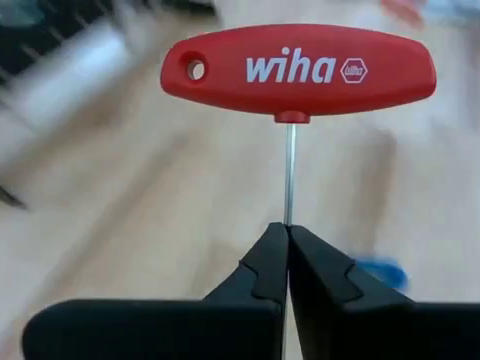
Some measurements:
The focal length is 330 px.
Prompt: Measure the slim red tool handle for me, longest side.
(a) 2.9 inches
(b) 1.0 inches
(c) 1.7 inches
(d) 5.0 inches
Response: a

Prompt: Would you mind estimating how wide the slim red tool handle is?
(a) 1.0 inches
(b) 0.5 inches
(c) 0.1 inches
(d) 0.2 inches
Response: a

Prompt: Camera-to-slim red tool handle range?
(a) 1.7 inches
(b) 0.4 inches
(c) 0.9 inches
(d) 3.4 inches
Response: d

